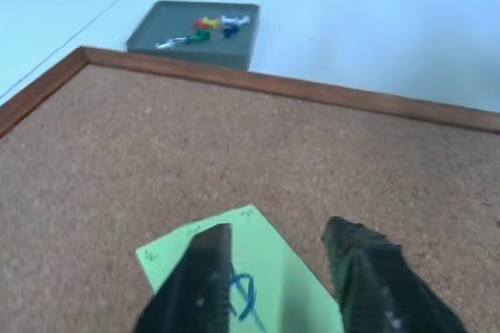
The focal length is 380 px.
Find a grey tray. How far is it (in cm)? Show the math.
Location: (170, 19)
Endpoints: (141, 20), (254, 37)
Size in pixels = sqrt((254 - 141)^2 + (37 - 20)^2) = 114 px
Physical size ≈ 9.2 cm
Distance from the camera = focal length * physical size / size in pixels = 380 * 9.2 / 114 = 30.7 cm
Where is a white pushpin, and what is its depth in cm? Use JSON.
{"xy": [238, 21], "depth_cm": 30.6}
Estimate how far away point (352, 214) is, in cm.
16.1
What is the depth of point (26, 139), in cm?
19.4
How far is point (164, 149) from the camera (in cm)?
18.9
